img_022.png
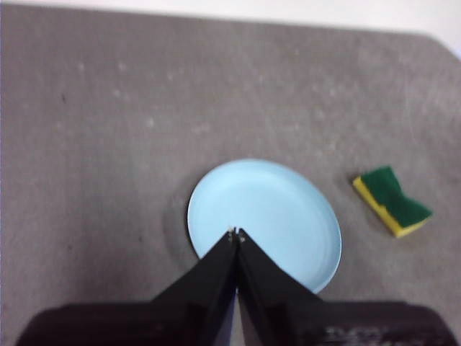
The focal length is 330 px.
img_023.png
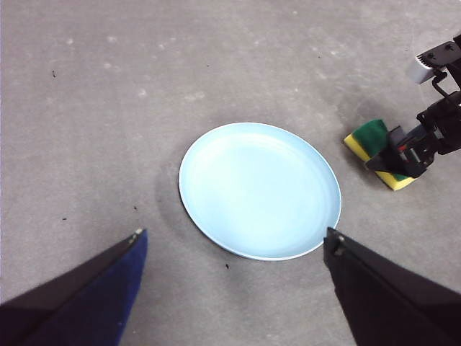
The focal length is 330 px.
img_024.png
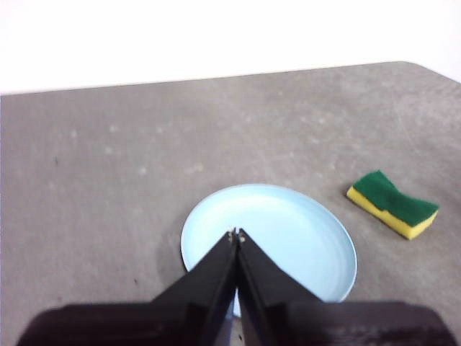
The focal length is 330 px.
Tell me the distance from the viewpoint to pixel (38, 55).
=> 25.6 inches
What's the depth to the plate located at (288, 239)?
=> 16.2 inches
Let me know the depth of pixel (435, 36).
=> 42.3 inches
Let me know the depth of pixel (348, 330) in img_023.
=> 13.3 inches
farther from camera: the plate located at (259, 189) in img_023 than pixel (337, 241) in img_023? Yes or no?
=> yes
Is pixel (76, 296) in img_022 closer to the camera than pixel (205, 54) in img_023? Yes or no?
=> yes
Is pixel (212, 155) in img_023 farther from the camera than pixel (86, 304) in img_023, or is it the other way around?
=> pixel (212, 155) in img_023
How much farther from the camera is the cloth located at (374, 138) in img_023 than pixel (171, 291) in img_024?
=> 14.8 inches
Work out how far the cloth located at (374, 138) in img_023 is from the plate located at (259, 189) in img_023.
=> 7.2 inches
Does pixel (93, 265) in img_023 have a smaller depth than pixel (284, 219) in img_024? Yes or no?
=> yes
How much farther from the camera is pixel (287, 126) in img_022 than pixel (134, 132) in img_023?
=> 5.5 inches
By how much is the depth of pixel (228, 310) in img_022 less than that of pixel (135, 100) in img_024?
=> 22.8 inches
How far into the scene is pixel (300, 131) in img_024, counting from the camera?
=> 25.5 inches
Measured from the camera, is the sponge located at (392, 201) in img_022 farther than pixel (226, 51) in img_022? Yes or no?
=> no
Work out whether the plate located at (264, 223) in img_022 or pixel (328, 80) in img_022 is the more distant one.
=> pixel (328, 80) in img_022
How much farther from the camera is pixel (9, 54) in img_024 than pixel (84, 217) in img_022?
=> 9.6 inches
